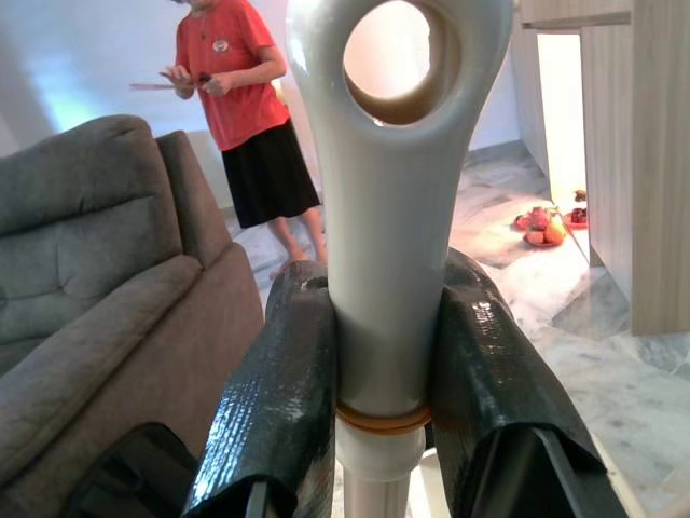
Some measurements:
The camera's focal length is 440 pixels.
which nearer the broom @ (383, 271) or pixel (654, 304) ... the broom @ (383, 271)
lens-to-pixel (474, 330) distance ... 8 cm
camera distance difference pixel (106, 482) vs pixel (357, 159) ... 73 cm
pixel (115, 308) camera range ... 96 cm
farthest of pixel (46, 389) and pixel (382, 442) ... pixel (46, 389)
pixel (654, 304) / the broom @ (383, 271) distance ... 130 cm
